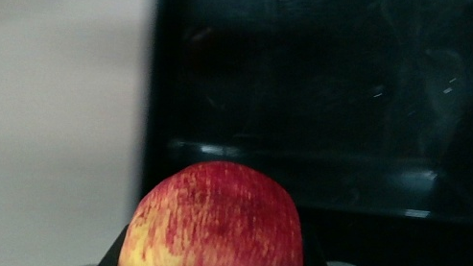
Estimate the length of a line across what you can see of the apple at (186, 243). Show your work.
Actual size ≈ 6.0 cm
Endpoints: (123, 243), (301, 243)
Apparent size = 301 - 123 = 178 px
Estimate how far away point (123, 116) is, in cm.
28.1
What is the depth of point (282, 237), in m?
0.125
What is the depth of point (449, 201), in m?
0.328
